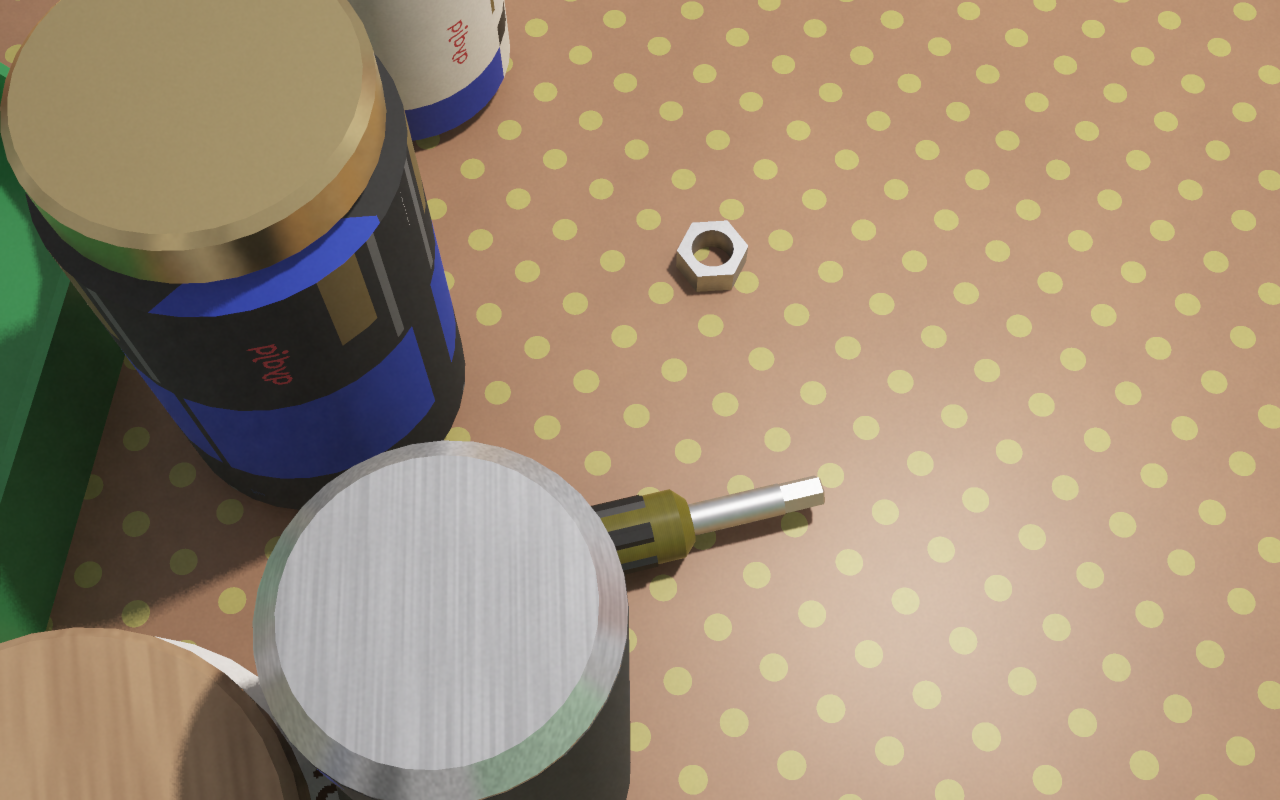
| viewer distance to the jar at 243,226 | 23.3 centimeters |
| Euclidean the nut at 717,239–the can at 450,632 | 19.7 centimeters |
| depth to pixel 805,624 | 33.3 centimeters |
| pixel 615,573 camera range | 20.1 centimeters |
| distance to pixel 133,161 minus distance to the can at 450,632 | 4.2 centimeters |
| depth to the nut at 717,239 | 37.1 centimeters |
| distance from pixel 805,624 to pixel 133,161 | 18.2 centimeters |
